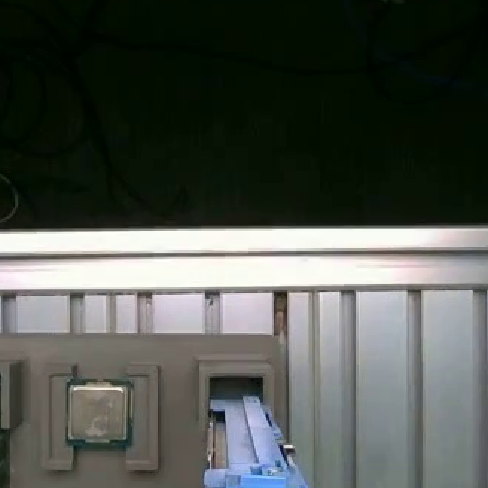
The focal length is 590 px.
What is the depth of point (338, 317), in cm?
34.9
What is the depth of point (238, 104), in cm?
117.0
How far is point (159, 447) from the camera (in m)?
0.337
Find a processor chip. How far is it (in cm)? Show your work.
Position in the image: (100, 405)
Opposite edges: (97, 443), (99, 380)
Apparent size = √((99 − 97)² + (443 − 380)²) = 63 px
Real size ≈ 3.5 cm
Depth = focal length × real size ÷ apparent size = 590 × 3.5 ÷ 63 = 32.8 cm
